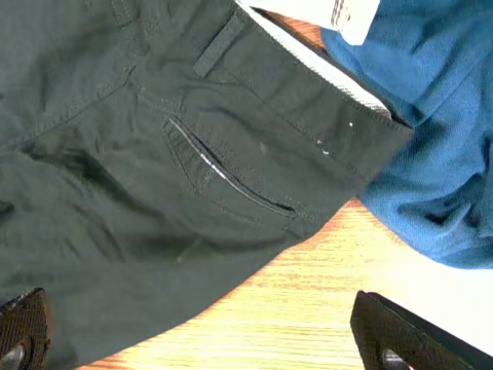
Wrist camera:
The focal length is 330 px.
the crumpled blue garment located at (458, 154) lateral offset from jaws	right 15 centimeters
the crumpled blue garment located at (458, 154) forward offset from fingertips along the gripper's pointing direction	12 centimeters
